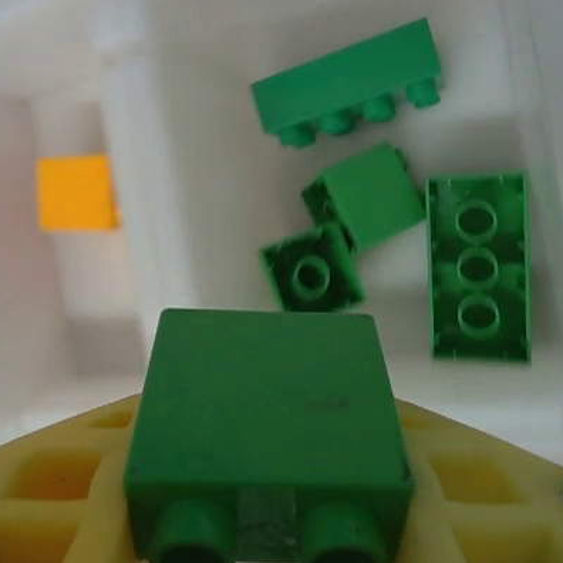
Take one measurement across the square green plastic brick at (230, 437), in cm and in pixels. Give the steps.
Real span ≈ 3.0 cm
Opposite edges: (134, 437), (401, 437)
Apparent span = 401 - 134 = 267 px
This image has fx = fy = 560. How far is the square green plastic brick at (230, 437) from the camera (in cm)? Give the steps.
Depth = focal length · real span / apparent span = 560 · 3.0 / 267 = 6.3 cm
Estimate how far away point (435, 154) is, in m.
0.21
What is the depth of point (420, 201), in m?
0.20
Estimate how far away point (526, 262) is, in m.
0.18
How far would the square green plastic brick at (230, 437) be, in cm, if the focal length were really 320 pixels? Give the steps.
Depth = focal length · real span / apparent span = 320 · 3.0 / 267 = 3.6 cm
